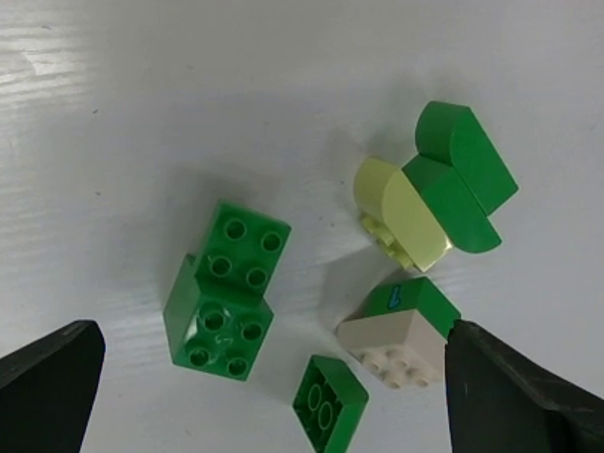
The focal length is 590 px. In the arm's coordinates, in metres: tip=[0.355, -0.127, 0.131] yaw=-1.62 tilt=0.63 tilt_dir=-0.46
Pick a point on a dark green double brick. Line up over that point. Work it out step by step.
Dark green double brick: pixel (225, 290)
Where the gripper would land: (199, 245)
Gap right in the picture ~ 0.008 m
Gap up in the picture ~ -0.017 m
Picture right, in the arm's axes = (cos(yaw), sin(yaw)) = (cos(-1.62), sin(-1.62)) = (-0.049, -0.999)
Picture up, in the arm's axes = (-sin(yaw), cos(yaw)) = (0.999, -0.049)
Move = gap right * picture right + gap up * picture up = 0.008 * (-0.049, -0.999) + (-0.017) * (0.999, -0.049) = (-0.017, -0.007) m
New position = tip + move = (0.355, -0.127) + (-0.017, -0.007) = (0.338, -0.134) m
Distance to move = sqrt((-0.017)**2 + (-0.007)**2) = 0.018 m
Lined up before the move (within 0.02 m)? 0.018 < 0.02, so yes
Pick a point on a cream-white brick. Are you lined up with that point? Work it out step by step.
Cream-white brick: pixel (394, 348)
Where the gripper would land: (199, 245)
Gap right in the picture ~ 0.082 m
Gap up in the picture ~ -0.050 m
Picture right, in the arm's axes = (cos(yaw), sin(yaw)) = (cos(-1.62), sin(-1.62)) = (-0.049, -0.999)
Picture up, in the arm's axes = (-sin(yaw), cos(yaw)) = (0.999, -0.049)
Move = gap right * picture right + gap up * picture up = 0.082 * (-0.049, -0.999) + (-0.050) * (0.999, -0.049) = (-0.054, -0.079) m
New position = tip + move = (0.355, -0.127) + (-0.054, -0.079) = (0.301, -0.206) m
Distance to move = sqrt((-0.054)**2 + (-0.079)**2) = 0.096 m
Lined up (within 0.02 m)? 0.096 >= 0.02, so no
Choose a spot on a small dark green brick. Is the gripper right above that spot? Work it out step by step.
Small dark green brick: pixel (329, 406)
Where the gripper would land: (199, 245)
Gap right in the picture ~ 0.058 m
Gap up in the picture ~ -0.083 m
Picture right, in the arm's axes = (cos(yaw), sin(yaw)) = (cos(-1.62), sin(-1.62)) = (-0.049, -0.999)
Picture up, in the arm's axes = (-sin(yaw), cos(yaw)) = (0.999, -0.049)
Move = gap right * picture right + gap up * picture up = 0.058 * (-0.049, -0.999) + (-0.083) * (0.999, -0.049) = (-0.086, -0.054) m
New position = tip + move = (0.355, -0.127) + (-0.086, -0.054) = (0.269, -0.181) m
Distance to move = sqrt((-0.086)**2 + (-0.054)**2) = 0.102 m
Lined up (within 0.02 m)? 0.102 >= 0.02, so no
